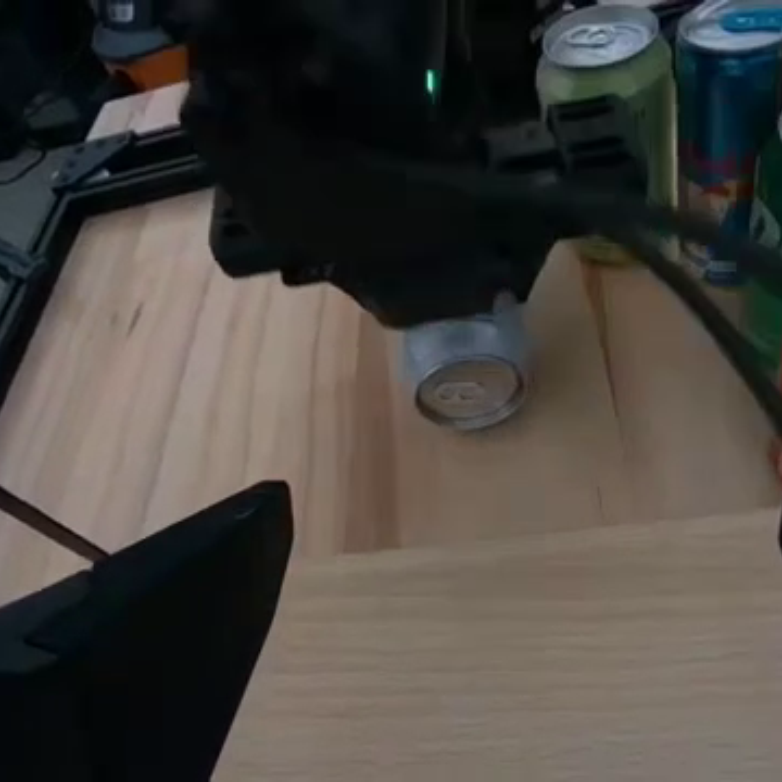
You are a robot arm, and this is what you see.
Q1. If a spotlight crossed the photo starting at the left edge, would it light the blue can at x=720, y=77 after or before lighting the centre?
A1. after

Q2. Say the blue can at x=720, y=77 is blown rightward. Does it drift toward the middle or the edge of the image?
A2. the edge

